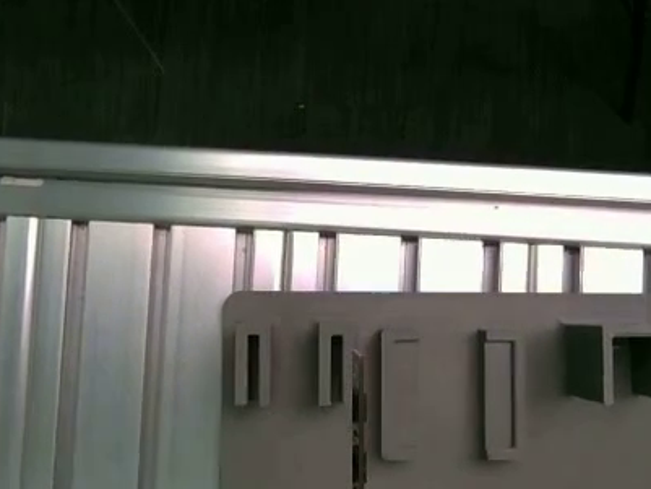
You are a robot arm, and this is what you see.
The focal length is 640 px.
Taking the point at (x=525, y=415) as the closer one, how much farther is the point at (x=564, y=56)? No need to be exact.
Approximately 86 cm.
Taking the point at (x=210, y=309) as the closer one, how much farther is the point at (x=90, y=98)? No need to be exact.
Approximately 84 cm.
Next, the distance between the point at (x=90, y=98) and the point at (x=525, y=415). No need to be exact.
Approximately 104 cm.
